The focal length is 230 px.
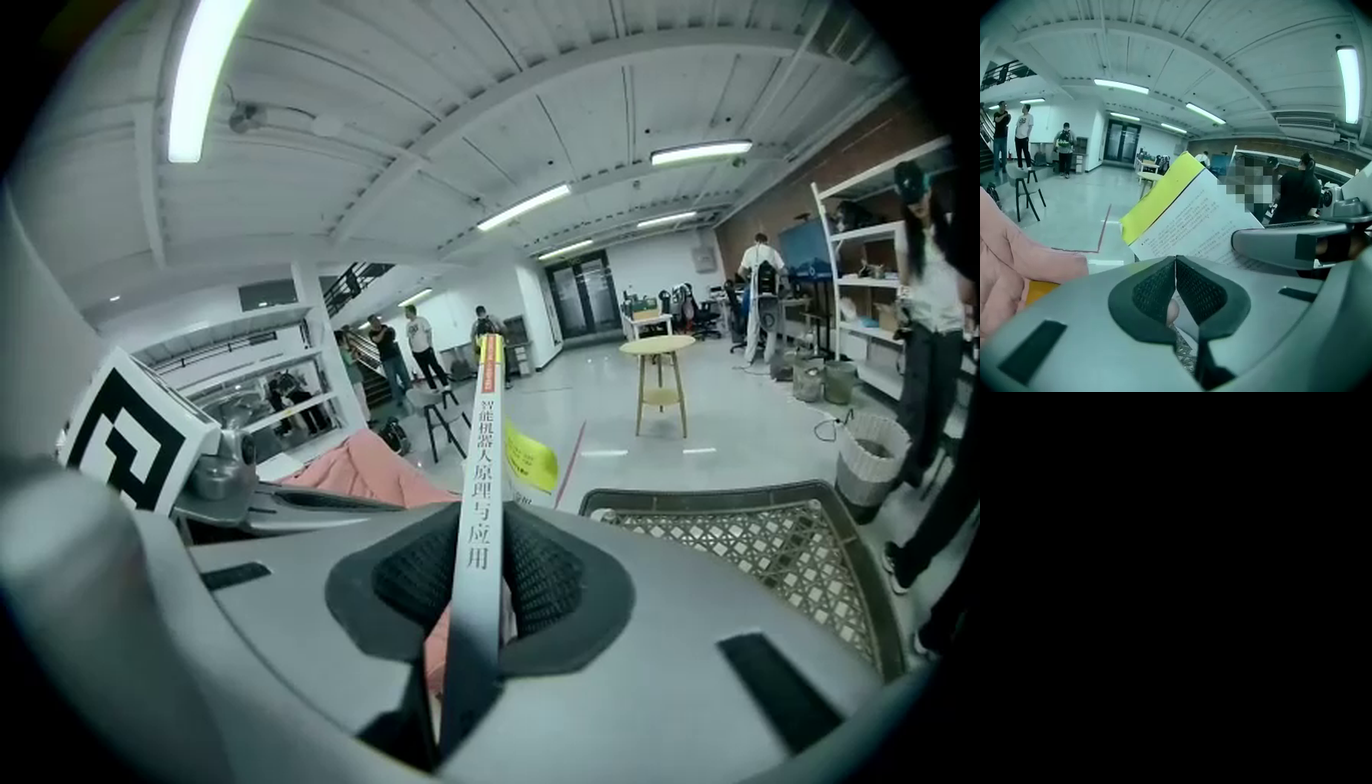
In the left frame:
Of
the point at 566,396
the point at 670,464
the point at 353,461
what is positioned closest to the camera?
the point at 353,461

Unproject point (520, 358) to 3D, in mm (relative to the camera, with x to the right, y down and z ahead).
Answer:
(719, -626, 4833)

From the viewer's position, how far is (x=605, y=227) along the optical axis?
13.083 feet

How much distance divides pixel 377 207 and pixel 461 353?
12.138 feet

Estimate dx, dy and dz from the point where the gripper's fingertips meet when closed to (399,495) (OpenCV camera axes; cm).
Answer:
(-33.7, 37.0, 72.8)

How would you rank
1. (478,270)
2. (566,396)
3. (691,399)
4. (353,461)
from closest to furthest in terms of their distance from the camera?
(353,461)
(691,399)
(566,396)
(478,270)

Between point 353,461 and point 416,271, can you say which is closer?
point 353,461

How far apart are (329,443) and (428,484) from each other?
1813 millimetres

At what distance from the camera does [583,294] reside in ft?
18.44

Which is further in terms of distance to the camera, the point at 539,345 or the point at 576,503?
the point at 539,345

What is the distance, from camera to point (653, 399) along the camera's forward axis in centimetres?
169.0

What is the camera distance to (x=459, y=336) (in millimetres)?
5686

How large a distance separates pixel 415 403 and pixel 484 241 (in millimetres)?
3670

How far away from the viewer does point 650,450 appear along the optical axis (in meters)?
1.52

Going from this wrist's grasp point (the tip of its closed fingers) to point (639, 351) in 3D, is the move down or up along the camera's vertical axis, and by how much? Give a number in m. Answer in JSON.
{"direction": "up", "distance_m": 0.332}

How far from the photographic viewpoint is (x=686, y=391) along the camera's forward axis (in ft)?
6.97

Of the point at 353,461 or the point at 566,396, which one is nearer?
the point at 353,461

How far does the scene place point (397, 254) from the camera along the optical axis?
10.663 feet

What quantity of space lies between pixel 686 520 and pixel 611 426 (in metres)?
1.84

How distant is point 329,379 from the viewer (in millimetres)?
2238

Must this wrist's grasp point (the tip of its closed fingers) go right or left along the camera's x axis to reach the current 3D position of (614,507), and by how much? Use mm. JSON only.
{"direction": "right", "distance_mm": 316}

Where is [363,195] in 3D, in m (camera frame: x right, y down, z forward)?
(-1.278, -2.000, 1.797)

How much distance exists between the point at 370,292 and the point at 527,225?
153.08 inches

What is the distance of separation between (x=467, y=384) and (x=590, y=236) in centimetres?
440.2

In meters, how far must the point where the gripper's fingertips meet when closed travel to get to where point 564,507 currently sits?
1.47

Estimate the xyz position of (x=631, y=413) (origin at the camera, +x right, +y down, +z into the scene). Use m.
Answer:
(1.473, 0.247, 2.131)

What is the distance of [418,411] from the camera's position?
219.9cm
